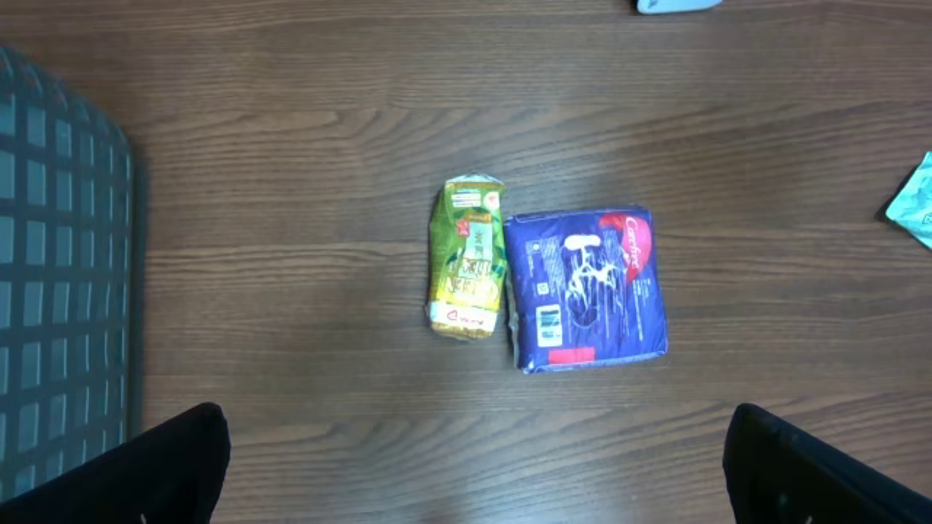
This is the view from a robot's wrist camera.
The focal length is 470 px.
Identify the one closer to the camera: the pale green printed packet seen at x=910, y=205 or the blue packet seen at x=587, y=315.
blue packet
